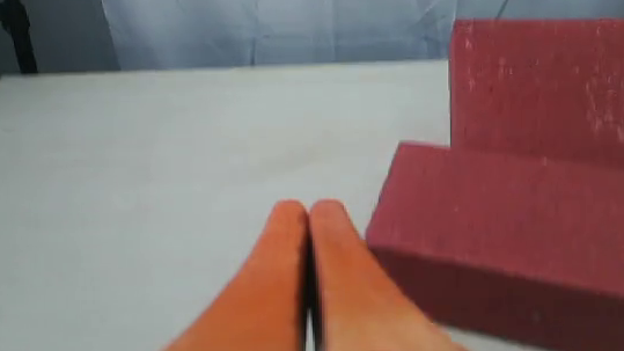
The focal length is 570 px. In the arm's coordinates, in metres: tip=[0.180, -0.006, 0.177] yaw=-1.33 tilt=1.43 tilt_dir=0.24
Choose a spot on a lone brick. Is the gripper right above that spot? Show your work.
Lone brick: pixel (523, 258)
Spot straight below the gripper: below the image
Error right in the image ≈ 0.122 m
Error up in the image ≈ 0.150 m
Image right, in the arm's axes = (cos(yaw), sin(yaw)) = (cos(-1.33), sin(-1.33)) = (0.238, -0.971)
Image up, in the arm's axes = (-sin(yaw), cos(yaw)) = (0.971, 0.238)
Move = error right × image right + error up × image up = 0.122 × (0.238, -0.971) + 0.150 × (0.971, 0.238) = (0.175, -0.083) m
New position = tip + move = (0.180, -0.006) + (0.175, -0.083) = (0.355, -0.089) m
Length of the move = √(0.175² + (-0.083)²) = 0.194 m
Lined up (within 0.02 m)? 0.194 ≥ 0.02, so no
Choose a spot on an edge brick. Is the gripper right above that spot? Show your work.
Edge brick: pixel (564, 97)
Spot straight below the gripper: below the image
Error right in the image ≈ 0.200 m
Error up in the image ≈ 0.296 m
Image right, in the arm's axes = (cos(yaw), sin(yaw)) = (cos(-1.33), sin(-1.33)) = (0.238, -0.971)
Image up, in the arm's axes = (-sin(yaw), cos(yaw)) = (0.971, 0.238)
Move = error right × image right + error up × image up = 0.200 × (0.238, -0.971) + 0.296 × (0.971, 0.238) = (0.335, -0.124) m
New position = tip + move = (0.180, -0.006) + (0.335, -0.124) = (0.515, -0.130) m
Length of the move = √(0.335² + (-0.124)²) = 0.357 m
Lined up (within 0.02 m)? 0.357 ≥ 0.02, so no
